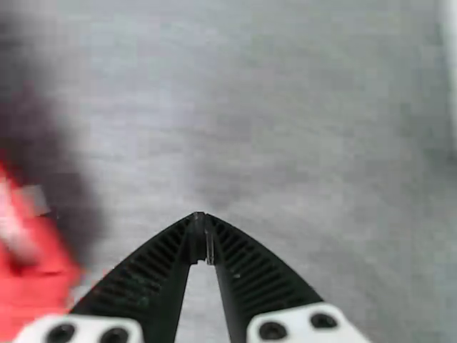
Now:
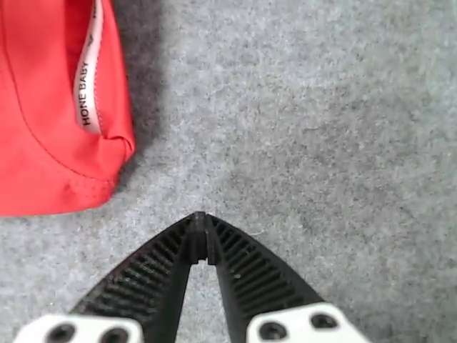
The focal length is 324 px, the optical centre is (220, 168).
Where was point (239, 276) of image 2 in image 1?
on the gripper
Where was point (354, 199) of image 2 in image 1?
hidden
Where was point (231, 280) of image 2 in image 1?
on the gripper
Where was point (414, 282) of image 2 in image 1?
hidden
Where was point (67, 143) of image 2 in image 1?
out of view
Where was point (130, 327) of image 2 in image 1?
on the gripper
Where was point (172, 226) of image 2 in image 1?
on the gripper
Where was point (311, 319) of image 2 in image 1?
on the gripper
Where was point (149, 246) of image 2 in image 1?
on the gripper
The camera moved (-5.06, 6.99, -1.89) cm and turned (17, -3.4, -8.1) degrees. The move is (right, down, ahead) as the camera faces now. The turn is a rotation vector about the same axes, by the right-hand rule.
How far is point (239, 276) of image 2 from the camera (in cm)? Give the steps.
Match in image 1: it moves with the camera, so can't triangulate
Depth: about 9.5 cm
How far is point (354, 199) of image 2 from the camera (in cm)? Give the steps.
Match in image 1: hidden, so can't triangulate
Depth: about 14.4 cm
